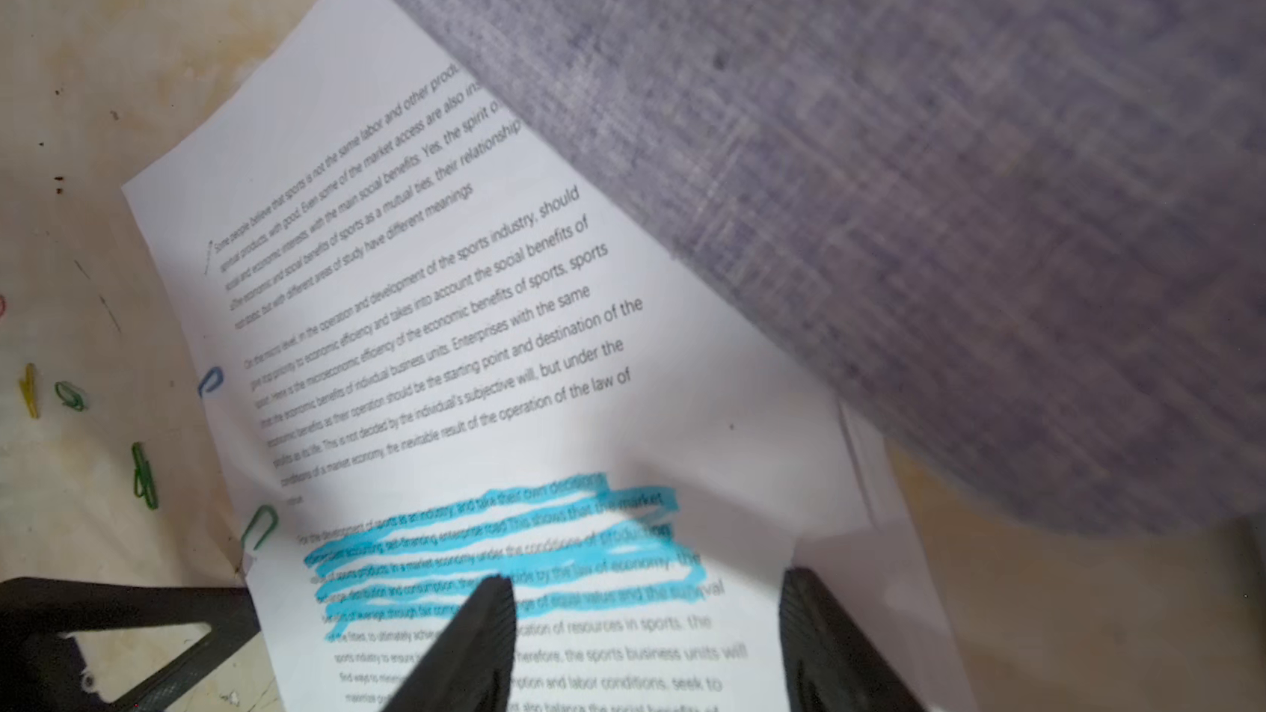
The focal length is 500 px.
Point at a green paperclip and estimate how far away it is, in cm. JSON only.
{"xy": [144, 486], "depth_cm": 22.0}
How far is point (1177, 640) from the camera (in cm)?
7.7
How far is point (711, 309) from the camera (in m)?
0.102
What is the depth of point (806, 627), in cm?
8.7
